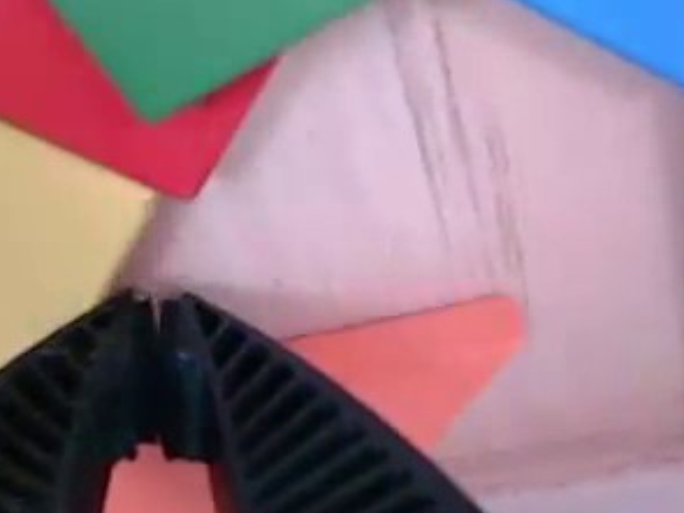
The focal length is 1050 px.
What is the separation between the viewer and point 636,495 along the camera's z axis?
0.140m

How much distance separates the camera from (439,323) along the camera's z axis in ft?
0.419

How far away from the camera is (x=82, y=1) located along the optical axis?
0.319 feet

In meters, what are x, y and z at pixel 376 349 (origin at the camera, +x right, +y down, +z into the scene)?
(0.004, 0.011, 0.130)

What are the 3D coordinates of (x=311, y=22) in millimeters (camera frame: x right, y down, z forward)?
(-3, -22, 100)

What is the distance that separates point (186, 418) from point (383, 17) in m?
0.048

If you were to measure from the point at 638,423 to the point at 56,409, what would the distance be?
73 millimetres

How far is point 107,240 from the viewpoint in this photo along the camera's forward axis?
116 millimetres

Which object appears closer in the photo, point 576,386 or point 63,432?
point 63,432

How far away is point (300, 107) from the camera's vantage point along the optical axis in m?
0.112

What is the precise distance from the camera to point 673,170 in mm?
117

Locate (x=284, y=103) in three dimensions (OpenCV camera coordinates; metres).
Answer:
(-0.006, -0.016, 0.111)

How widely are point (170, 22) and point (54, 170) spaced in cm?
2.3

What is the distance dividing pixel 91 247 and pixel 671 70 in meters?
0.064

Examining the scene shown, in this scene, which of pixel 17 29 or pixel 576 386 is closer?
pixel 17 29

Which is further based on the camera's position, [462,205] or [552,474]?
[552,474]

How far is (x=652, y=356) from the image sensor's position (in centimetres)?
13.2

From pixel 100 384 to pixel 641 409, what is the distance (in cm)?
6.8

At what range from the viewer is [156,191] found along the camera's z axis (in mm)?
114

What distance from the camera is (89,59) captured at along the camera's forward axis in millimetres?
104
